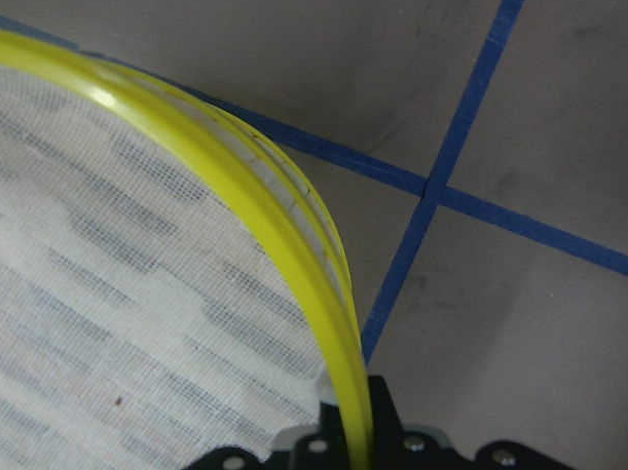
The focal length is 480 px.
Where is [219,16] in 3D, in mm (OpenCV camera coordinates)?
(-45, -105, 227)

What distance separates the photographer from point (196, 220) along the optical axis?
0.137 metres

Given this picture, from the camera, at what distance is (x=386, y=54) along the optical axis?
228mm

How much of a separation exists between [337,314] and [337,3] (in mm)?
170

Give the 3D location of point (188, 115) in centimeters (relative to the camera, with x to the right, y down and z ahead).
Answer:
(-3.0, -2.8, 11.3)

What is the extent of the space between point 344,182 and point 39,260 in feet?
0.467

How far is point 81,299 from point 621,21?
26.1cm

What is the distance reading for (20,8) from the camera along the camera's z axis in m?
0.230

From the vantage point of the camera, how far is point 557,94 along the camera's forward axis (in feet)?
0.752

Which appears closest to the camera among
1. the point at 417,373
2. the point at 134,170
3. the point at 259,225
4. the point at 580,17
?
the point at 259,225

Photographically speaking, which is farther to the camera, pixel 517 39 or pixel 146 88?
pixel 517 39

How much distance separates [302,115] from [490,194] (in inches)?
4.07

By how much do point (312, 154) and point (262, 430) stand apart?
0.446 ft

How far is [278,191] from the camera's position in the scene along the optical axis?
121mm

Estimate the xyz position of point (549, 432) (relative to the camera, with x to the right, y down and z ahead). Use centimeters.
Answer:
(13.3, 11.2, 26.7)

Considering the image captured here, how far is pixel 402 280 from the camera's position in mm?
251

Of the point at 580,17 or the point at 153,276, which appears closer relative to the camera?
the point at 153,276

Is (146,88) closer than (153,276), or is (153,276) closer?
(146,88)

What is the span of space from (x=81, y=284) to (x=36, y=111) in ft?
0.172

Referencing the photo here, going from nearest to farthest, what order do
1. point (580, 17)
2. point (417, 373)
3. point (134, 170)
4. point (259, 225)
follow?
1. point (259, 225)
2. point (134, 170)
3. point (580, 17)
4. point (417, 373)

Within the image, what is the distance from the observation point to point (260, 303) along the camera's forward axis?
5.58 inches

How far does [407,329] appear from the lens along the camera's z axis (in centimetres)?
25.7

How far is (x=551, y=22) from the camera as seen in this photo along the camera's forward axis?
22.2cm
